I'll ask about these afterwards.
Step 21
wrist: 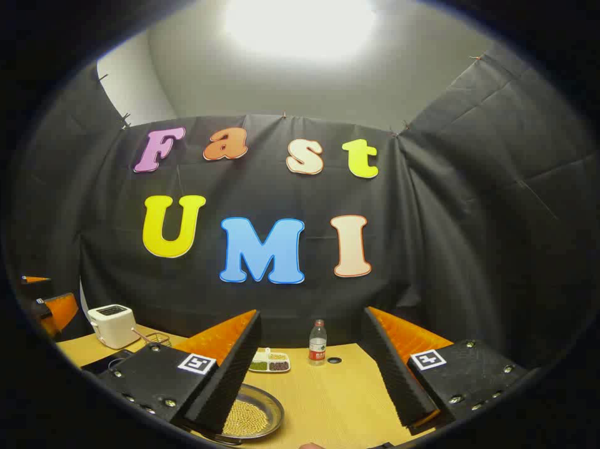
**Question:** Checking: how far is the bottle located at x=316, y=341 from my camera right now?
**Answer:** Approximately 57.8 centimeters

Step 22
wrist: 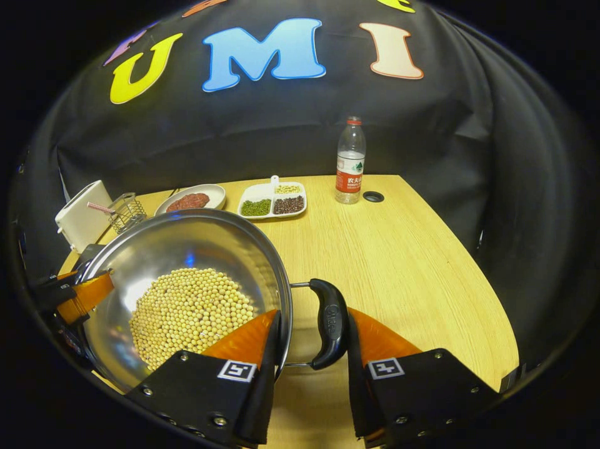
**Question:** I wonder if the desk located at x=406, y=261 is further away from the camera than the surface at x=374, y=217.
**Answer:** No

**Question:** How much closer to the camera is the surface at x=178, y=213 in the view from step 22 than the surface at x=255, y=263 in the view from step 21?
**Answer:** 56.4 centimeters

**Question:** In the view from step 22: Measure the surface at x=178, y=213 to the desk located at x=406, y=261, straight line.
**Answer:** Approximately 35.6 centimeters

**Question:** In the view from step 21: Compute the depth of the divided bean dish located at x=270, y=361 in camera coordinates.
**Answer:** Approximately 57.0 centimeters

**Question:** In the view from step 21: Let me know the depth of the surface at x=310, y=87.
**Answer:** Approximately 175.0 centimeters

